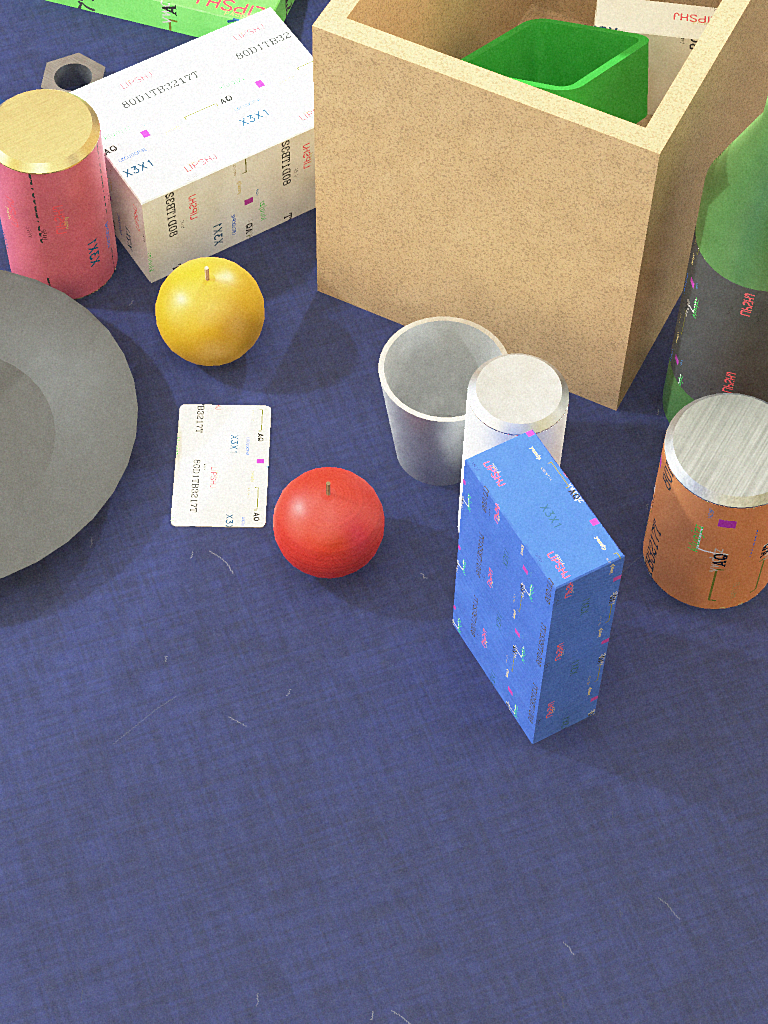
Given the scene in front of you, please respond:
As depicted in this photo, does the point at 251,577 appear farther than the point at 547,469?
Yes

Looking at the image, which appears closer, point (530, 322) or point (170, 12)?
point (530, 322)

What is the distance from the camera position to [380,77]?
3.835 ft

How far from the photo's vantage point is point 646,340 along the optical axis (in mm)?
1299

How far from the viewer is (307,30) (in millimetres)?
1471

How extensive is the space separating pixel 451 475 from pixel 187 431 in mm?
159

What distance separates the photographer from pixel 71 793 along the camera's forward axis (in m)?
1.15

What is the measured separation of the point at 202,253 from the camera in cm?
135.3

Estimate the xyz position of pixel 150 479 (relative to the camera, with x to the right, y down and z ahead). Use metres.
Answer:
(-0.135, -0.019, 1.266)

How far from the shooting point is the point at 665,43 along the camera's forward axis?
4.507ft

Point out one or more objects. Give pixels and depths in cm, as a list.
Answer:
- card (221,466): 127.1 cm
- box (534,585): 106.6 cm

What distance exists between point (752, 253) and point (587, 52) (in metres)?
0.28

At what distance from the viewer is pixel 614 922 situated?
1.12 metres

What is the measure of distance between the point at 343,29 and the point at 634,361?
27.0cm

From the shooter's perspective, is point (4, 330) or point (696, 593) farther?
point (4, 330)

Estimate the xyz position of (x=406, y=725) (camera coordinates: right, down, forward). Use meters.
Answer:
(0.012, 0.115, 1.179)

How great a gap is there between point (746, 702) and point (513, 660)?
140 mm

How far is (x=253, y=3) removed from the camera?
1.45 meters
